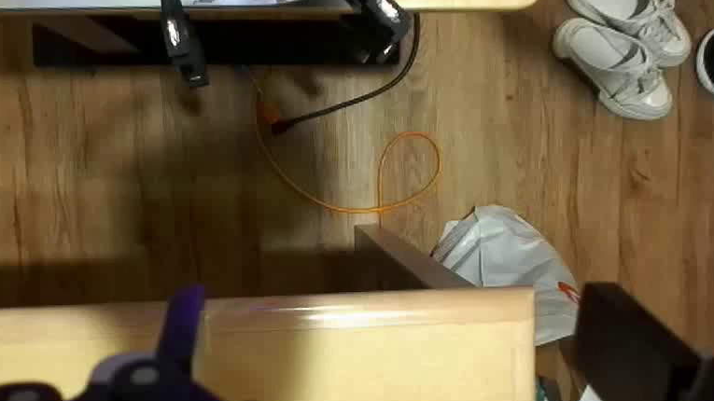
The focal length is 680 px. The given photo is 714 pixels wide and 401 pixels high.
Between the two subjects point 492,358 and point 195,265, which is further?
point 195,265

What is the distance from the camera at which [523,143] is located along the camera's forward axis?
4.618 feet

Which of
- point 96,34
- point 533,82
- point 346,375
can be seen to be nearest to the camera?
point 346,375

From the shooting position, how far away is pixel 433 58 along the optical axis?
137.5cm

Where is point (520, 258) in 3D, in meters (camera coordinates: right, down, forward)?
(0.301, 0.111, 1.327)

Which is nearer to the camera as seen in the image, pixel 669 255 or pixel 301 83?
pixel 301 83

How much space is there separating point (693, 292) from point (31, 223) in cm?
133.6

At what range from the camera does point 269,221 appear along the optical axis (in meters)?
1.355

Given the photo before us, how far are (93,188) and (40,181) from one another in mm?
106

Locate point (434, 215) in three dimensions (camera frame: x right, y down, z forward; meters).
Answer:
(0.150, 0.032, 1.396)

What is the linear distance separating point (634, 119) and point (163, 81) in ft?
3.014

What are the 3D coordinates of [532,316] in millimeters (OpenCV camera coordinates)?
(151, 102, 615)

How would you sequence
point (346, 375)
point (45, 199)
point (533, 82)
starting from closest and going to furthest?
point (346, 375), point (45, 199), point (533, 82)

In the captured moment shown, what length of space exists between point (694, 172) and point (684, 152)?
4.6cm

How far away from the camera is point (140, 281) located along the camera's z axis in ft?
4.358

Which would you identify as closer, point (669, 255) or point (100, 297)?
point (100, 297)

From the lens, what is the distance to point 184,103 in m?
1.319

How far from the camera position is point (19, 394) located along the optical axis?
0.099m

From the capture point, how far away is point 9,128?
1279 mm

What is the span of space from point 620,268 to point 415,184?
446 millimetres

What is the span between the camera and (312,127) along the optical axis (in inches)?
53.32

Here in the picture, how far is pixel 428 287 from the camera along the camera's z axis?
2.599 feet

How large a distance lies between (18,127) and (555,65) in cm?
105.2
